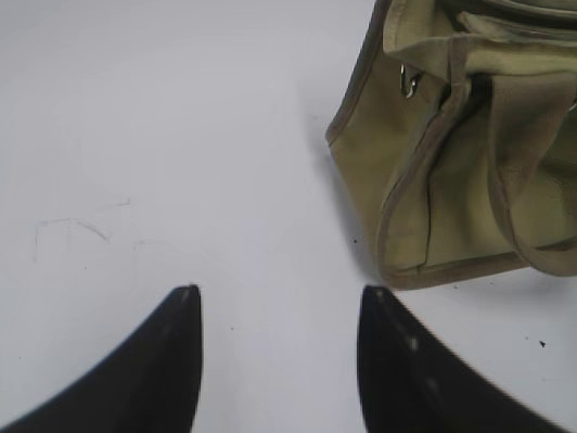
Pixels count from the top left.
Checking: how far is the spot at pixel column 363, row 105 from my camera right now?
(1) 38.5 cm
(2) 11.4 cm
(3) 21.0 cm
1
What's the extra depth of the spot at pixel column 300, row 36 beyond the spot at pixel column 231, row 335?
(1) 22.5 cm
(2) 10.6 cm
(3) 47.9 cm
1
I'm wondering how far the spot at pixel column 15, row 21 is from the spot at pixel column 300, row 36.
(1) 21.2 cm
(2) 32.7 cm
2
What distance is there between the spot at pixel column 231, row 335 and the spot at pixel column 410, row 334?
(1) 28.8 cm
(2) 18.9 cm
1
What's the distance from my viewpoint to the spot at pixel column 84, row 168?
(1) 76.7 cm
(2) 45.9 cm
2
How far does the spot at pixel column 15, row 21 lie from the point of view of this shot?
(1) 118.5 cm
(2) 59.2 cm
2
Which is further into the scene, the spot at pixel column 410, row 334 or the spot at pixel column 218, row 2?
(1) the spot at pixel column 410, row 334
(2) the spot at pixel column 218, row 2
2
